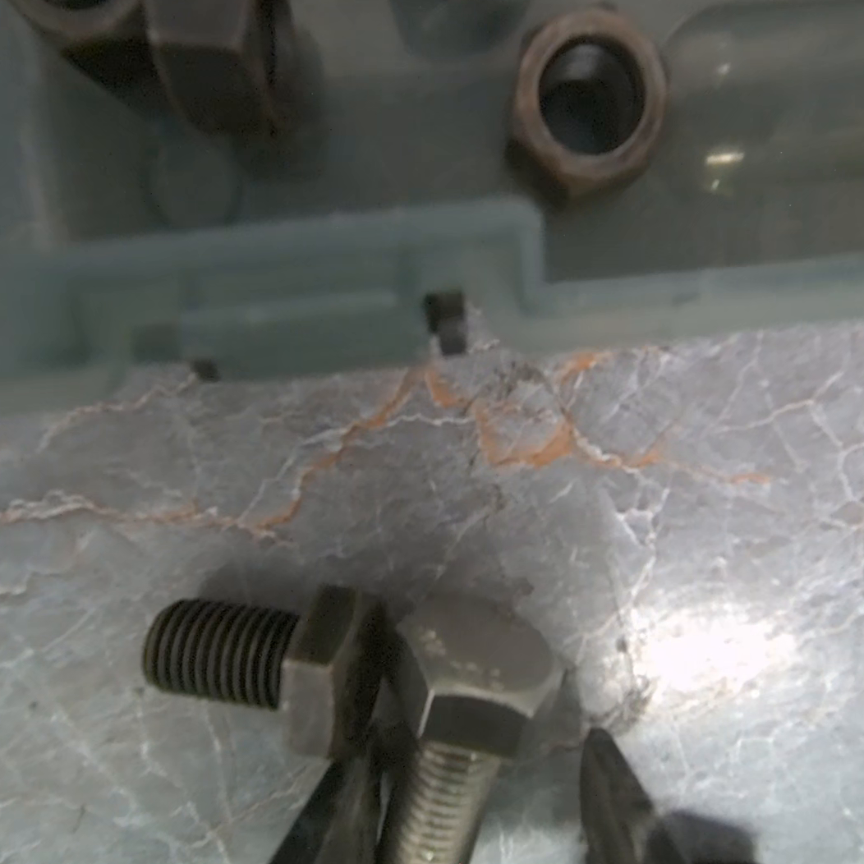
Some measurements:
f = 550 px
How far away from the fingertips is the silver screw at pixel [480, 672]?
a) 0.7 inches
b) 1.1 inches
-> b) 1.1 inches
